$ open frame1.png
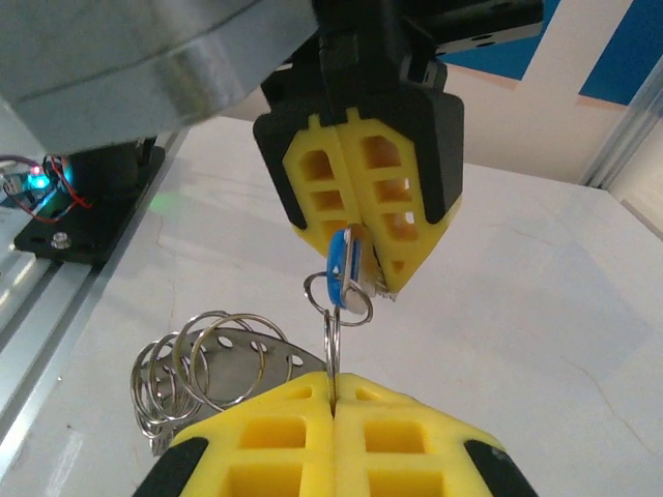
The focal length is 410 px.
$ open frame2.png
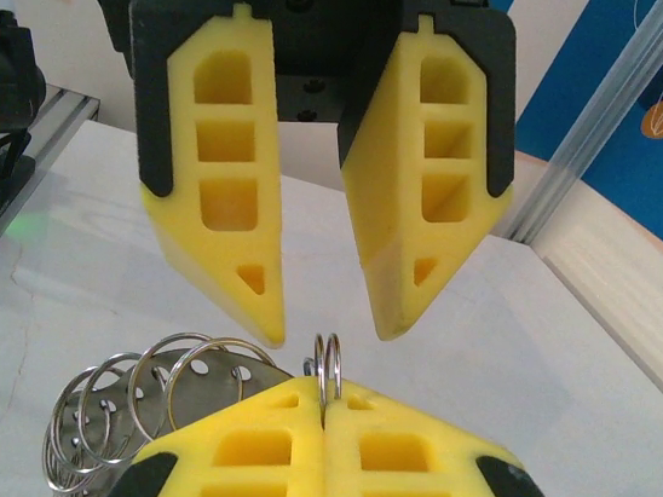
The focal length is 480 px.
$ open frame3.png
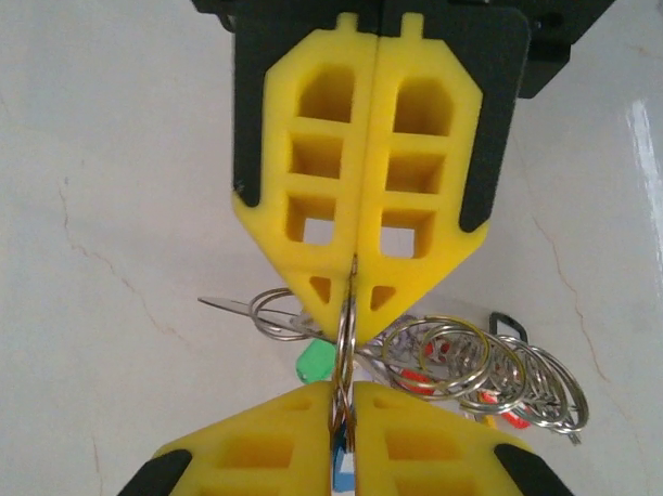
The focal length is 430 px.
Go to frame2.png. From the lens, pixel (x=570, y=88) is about 73.7 centimeters away.
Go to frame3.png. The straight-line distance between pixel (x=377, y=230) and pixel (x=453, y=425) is 3.7 centimeters.
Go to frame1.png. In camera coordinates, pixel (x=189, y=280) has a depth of 33.5 centimeters.
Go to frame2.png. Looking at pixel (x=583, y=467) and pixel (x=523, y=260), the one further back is pixel (x=523, y=260).
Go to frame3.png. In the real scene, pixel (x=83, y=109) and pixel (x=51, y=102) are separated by 4.9 centimeters, point to point.
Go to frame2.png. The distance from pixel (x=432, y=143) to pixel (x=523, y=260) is 70.4 centimeters.
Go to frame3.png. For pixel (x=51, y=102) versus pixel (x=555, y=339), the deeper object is pixel (x=51, y=102).
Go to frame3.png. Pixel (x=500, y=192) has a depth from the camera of 25.9 centimeters.
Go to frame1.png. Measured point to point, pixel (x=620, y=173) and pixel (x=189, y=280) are 78.0 centimeters apart.
